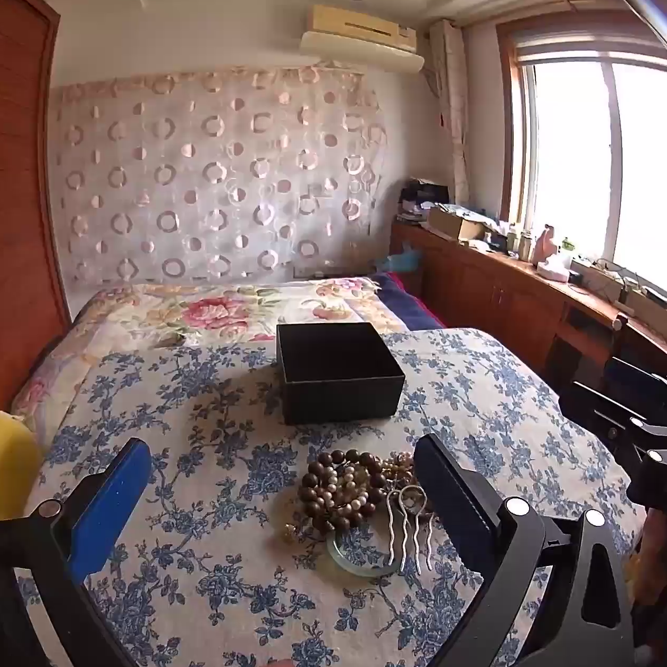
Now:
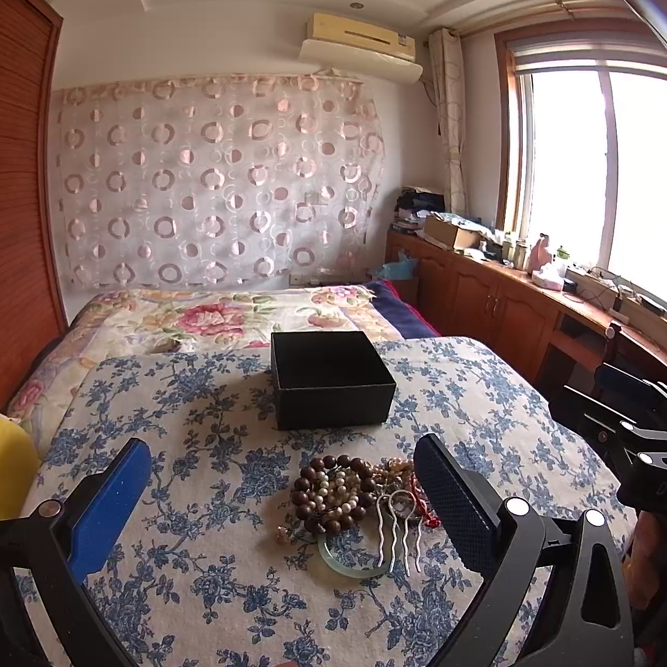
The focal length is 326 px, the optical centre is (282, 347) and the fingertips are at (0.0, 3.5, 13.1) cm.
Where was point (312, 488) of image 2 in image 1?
[320, 484]
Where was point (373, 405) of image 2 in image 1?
[382, 397]
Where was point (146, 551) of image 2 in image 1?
[150, 551]
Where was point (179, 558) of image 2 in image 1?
[184, 558]
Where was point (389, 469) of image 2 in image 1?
[399, 463]
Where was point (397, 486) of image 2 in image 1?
[408, 481]
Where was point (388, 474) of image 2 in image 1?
[398, 469]
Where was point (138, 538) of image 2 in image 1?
[141, 537]
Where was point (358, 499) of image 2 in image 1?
[368, 495]
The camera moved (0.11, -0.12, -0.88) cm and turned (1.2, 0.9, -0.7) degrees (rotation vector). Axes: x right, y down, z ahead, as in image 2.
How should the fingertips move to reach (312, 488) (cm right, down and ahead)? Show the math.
Match in image 1: (320, 484)
Lens distortion: small
With the camera's turn undone = (320, 484) rotated by (-1.2, -0.9, 0.7) degrees = (313, 492)
Shift in y = 492 − 488 = 4 px, too small to triangulate
Estimated depth ≈ 27.1 cm
Right of the camera ≈ 2.7 cm
Down from the camera ≈ 12.5 cm
Offset = (right, down, depth) − fingertips = (2.7, 12.5, 27.1) − (0.0, 3.5, 13.1) = (2.7, 9.0, 14.0) cm
Is that point where the fingertips would close? no
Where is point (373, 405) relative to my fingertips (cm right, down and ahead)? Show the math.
Match in image 1: (382, 397)
Lens distortion: small
With the camera's turn undone = (382, 397) rotated by (-1.2, -0.9, 0.7) degrees = (376, 405)
Shift in x = 376 − 373 = 3 px, too small to triangulate
Estimated depth ≈ 34.2 cm
Right of the camera ≈ 9.9 cm
Down from the camera ≈ 6.2 cm
Offset = (right, down, depth) − fingertips = (9.9, 6.2, 34.2) − (0.0, 3.5, 13.1) = (9.9, 2.7, 21.1) cm
Is that point where the fingertips would close? no
